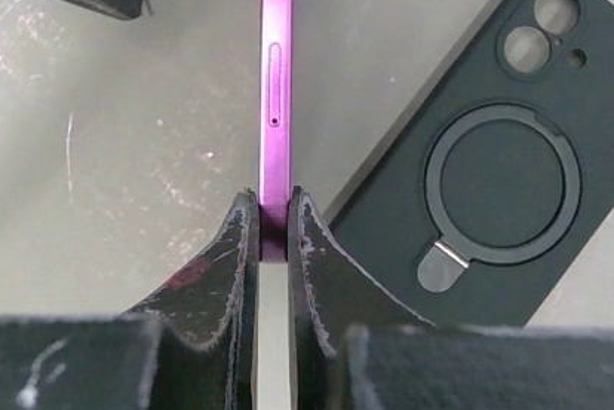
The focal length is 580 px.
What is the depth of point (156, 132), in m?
0.210
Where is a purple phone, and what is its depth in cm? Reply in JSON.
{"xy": [279, 76], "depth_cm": 13.3}
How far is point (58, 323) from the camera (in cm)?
3.4
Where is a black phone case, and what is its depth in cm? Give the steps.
Position in the image: (512, 162)
Opposite edges: (430, 93), (600, 224)
Size in the image = sqrt((600 - 430)^2 + (224 - 93)^2) = 215 px
Physical size ≈ 7.5 cm
Distance from the camera = focal length * physical size / size in the image = 580 * 7.5 / 215 = 20.2 cm
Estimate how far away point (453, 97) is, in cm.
20.3
